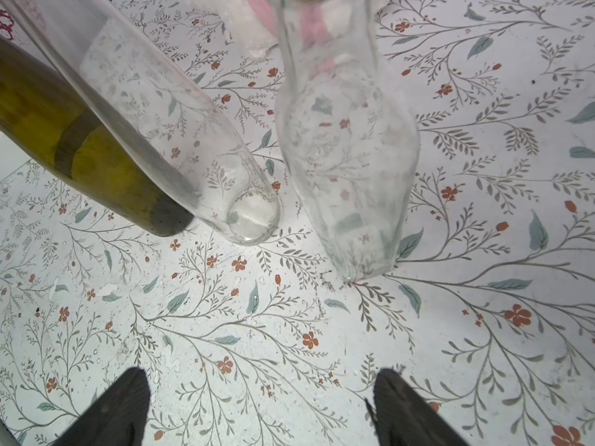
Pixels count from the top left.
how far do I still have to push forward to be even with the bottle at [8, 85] Looks like 0.154 meters.
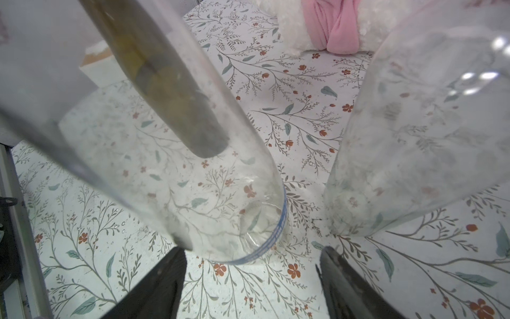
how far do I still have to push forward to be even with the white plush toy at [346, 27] Looks like 0.278 meters.
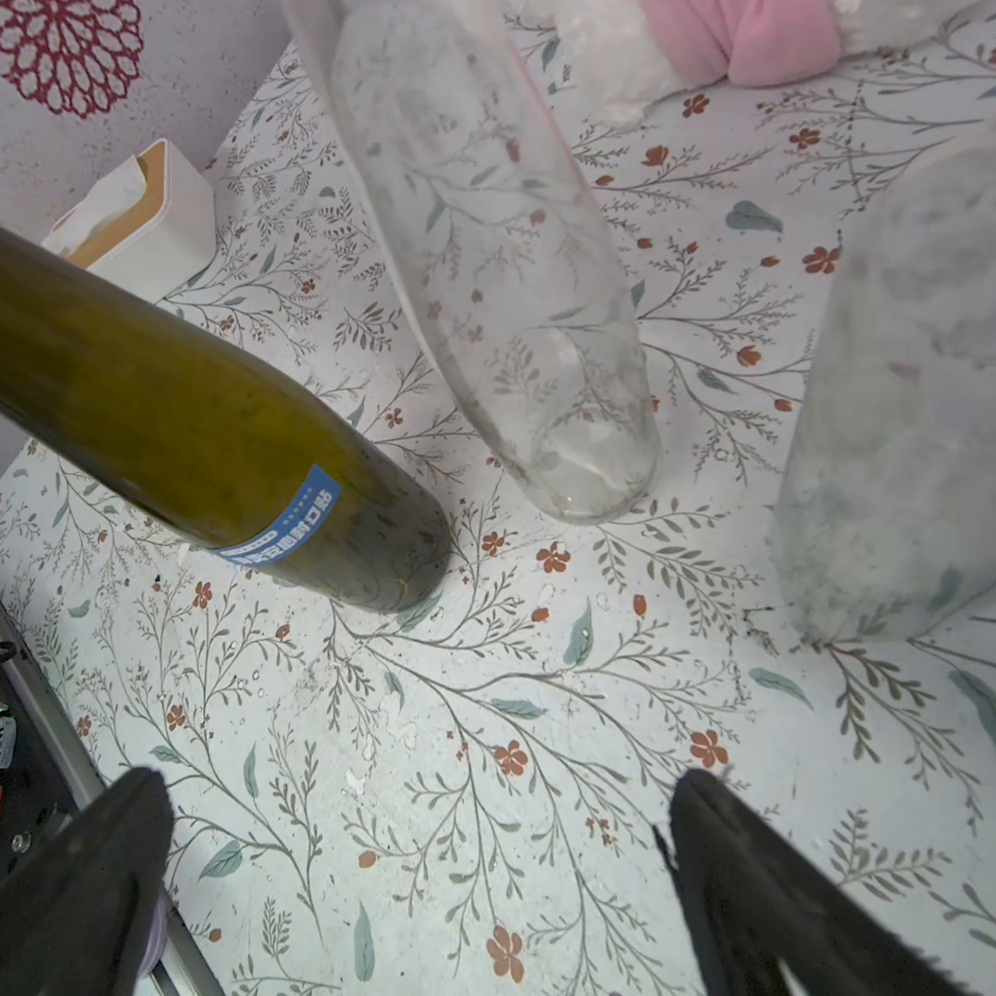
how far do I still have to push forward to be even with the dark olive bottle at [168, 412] Looks like 0.105 meters.
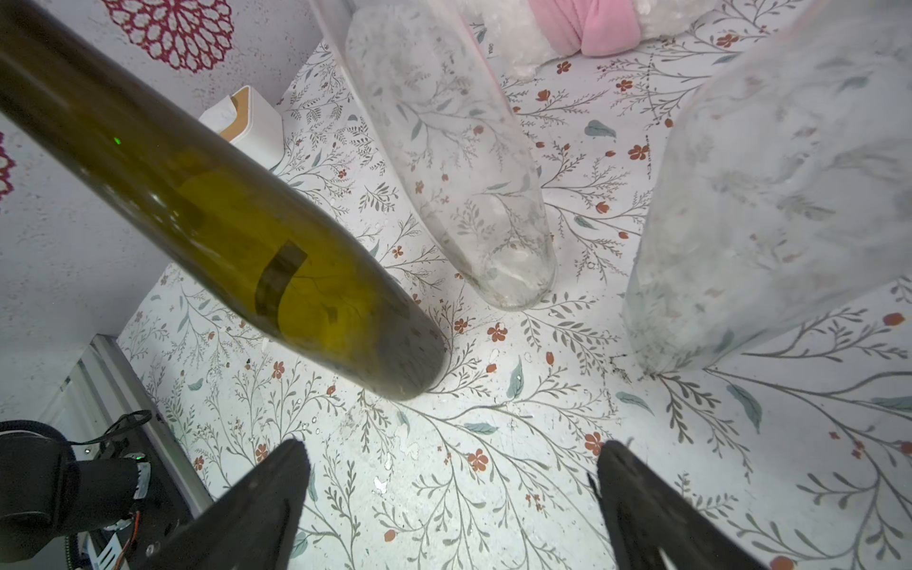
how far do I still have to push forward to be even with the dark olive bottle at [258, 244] Looks like 0.063 meters.
